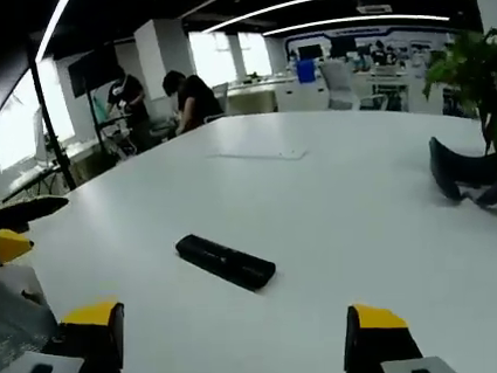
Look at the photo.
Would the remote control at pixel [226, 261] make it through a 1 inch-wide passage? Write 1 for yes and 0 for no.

0

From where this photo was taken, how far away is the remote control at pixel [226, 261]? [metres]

0.288 metres

